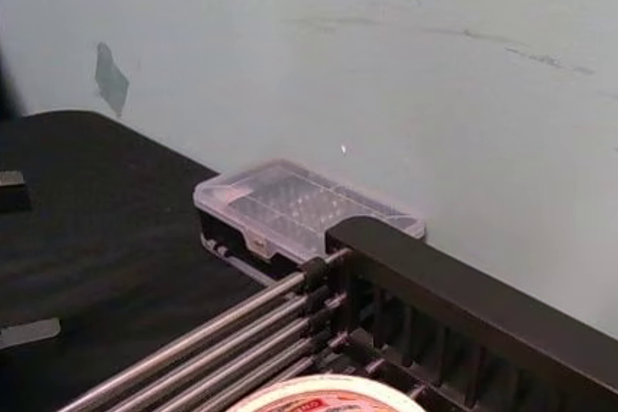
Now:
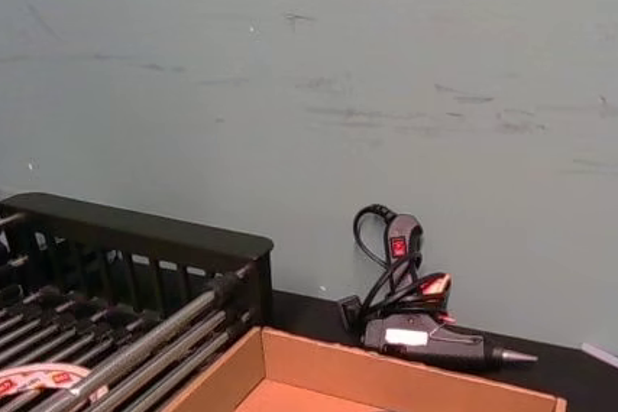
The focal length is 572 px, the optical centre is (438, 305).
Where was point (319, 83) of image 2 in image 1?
out of view
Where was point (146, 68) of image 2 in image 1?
[533, 60]
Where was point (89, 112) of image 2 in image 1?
[432, 101]
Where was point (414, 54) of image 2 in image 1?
out of view
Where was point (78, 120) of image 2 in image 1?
[416, 109]
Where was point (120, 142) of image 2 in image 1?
[464, 146]
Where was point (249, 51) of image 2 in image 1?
out of view
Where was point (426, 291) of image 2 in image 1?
out of view
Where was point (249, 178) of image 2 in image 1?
out of view
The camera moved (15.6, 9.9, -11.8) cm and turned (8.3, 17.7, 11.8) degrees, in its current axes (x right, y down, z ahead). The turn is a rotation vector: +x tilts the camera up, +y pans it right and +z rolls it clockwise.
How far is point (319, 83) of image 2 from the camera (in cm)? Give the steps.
In image 1: out of view, so can't triangulate
Depth by eye ≈ 40.1 cm
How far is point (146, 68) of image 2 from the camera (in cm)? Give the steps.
In image 1: (533, 60)
Lens distortion: small
Without the rotation = (533, 60) rotated by (-8.3, -17.7, -11.8) degrees = (314, 156)
Disparity in x = 314 - 146 = 168 px
Pixels from centre = 314 - 438 = -124 px
Depth = (focal length · move right - pixels from centre · move ahead) / disparity = (572 · 15.6 - (-124) · (-11.8)) / 168 = (8923.2 - 1463.2) / 168 = 7460 / 168 = 44.4 cm
